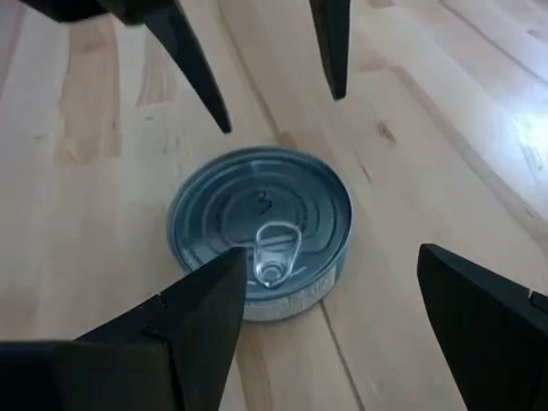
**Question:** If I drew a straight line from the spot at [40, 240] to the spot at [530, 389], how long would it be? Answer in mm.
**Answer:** 233 mm.

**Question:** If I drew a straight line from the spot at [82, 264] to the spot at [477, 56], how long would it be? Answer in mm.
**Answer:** 324 mm.

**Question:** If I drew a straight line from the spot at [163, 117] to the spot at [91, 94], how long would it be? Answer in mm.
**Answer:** 69 mm.

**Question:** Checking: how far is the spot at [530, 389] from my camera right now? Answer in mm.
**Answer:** 60 mm.

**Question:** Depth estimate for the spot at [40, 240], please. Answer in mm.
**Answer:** 216 mm.

